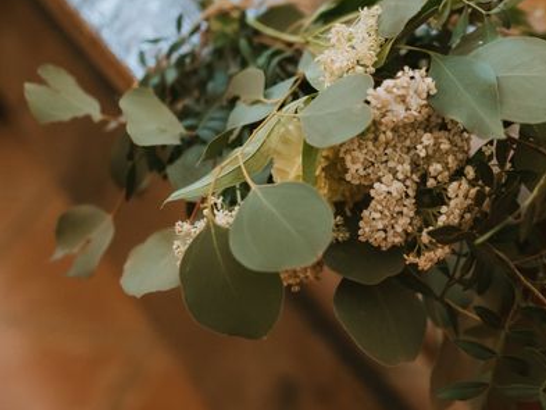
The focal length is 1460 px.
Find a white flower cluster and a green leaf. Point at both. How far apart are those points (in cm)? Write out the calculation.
White flower cluster: pixel (402, 156), depth: about 72.5 cm
Green leaf: pixel (228, 288), depth: about 71.3 cm
Difference in the image plane: about 10.6 cm
Depth difference = 72.5 - 71.3 = 1.2 cm
Total distance = sqrt(difference in the image plane^2 + depth difference^2) = sqrt(10.6^2 + 1.2^2) = 10.7 cm
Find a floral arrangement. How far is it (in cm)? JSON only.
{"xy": [420, 161], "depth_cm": 72.8}
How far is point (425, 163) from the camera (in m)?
0.730
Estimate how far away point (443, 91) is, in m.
0.734
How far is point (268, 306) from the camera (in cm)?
71.5
